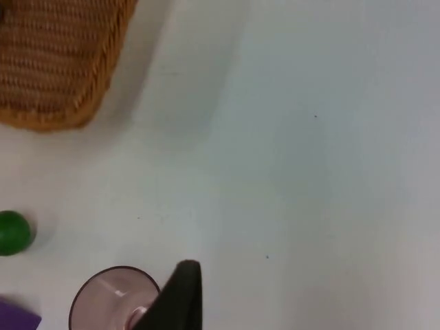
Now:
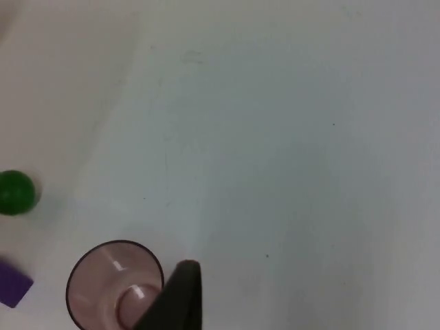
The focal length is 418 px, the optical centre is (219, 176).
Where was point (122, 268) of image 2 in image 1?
[122, 293]
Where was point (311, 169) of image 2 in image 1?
[298, 168]
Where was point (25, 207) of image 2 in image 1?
[22, 246]
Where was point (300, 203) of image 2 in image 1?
[292, 203]
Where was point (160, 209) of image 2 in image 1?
[155, 228]
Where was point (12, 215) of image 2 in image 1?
[11, 255]
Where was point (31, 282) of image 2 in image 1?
[39, 318]
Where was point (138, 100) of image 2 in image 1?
[120, 124]
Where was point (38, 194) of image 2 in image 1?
[34, 231]
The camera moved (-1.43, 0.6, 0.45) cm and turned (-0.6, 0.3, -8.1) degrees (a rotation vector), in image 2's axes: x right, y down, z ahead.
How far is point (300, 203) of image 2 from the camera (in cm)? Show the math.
Match in image 1: (292, 203)
Lens distortion: small
Corrected for the turn = (292, 203) rotated by (0.6, -0.3, 8.1) degrees = (285, 208)
Parallax in x = 285 − 300 = -15 px
Pixels from centre = 285 − 219 = 66 px
Depth = (focal length × move right − pixels from centre × move ahead) ÷ parallax = (418 × (-1.43) − 66 × 0.45) ÷ (-15) = (-597.74 − 29.7) ÷ (-15) = -627.44 ÷ (-15) = 41.8 cm
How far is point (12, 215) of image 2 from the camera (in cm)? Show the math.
Match in image 1: (11, 255)
Lens distortion: small
Corrected for the turn = (11, 255) rotated by (0.6, -0.3, 8.1) degrees = (0, 220)
Parallax in x = 0 − 12 = -12 px
Pixels from centre = 0 − 219 = -219 px
Depth = (focal length × move right − pixels from centre × move ahead) ÷ parallax = (418 × (-1.43) − (-219) × 0.45) ÷ (-12) = (-597.74 − (-98.55)) ÷ (-12) = -499.19 ÷ (-12) = 41.6 cm
